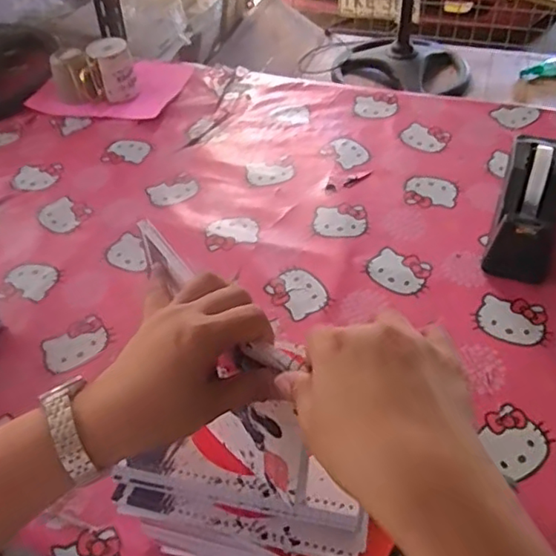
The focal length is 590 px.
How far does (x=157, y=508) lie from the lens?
0.469 m

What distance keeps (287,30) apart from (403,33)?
37.8cm

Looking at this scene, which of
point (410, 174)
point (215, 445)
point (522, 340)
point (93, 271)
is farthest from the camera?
point (410, 174)

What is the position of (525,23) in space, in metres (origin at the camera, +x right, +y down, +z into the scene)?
(0.754, -0.774, 1.808)

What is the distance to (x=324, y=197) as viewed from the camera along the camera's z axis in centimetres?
90.4

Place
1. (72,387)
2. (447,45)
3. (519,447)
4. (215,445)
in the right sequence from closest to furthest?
(72,387), (215,445), (519,447), (447,45)

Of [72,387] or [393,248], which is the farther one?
[393,248]

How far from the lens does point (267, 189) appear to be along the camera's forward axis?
92.7 centimetres

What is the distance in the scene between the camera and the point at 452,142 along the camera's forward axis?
979mm

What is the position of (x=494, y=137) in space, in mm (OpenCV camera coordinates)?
(357, -232, 982)

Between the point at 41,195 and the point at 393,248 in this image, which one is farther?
the point at 41,195

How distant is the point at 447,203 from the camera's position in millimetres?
889

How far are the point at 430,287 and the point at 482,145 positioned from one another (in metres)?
0.333

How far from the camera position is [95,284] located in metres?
0.806

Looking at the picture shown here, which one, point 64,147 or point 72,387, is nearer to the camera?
point 72,387

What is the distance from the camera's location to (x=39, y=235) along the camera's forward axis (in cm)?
86.4

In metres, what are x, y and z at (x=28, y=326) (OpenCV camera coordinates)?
(-0.323, 0.063, 0.764)

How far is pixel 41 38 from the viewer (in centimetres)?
130.4

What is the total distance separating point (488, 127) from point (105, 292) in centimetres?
68.2

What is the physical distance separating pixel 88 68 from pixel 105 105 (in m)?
0.070

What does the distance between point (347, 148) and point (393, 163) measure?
0.280 ft

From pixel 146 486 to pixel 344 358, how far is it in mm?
272

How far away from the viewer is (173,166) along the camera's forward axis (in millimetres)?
969
